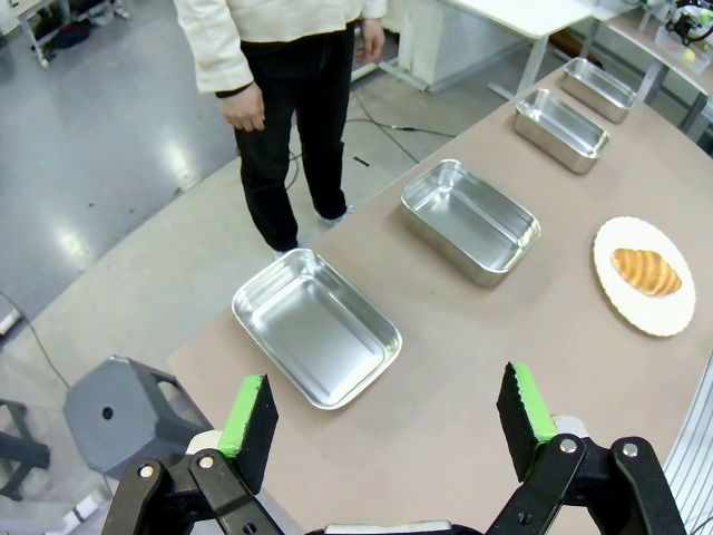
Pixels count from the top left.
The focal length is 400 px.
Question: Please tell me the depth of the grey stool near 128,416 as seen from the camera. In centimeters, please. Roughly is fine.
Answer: 85 cm.

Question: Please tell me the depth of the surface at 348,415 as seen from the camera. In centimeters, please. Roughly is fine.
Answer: 45 cm.

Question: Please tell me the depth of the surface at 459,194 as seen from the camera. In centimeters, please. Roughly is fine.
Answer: 61 cm.

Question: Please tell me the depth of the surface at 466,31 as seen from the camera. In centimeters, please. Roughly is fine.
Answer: 195 cm.

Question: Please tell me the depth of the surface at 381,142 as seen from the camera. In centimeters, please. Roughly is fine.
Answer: 192 cm.

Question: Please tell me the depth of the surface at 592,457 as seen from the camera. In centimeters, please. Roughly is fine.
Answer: 9 cm.

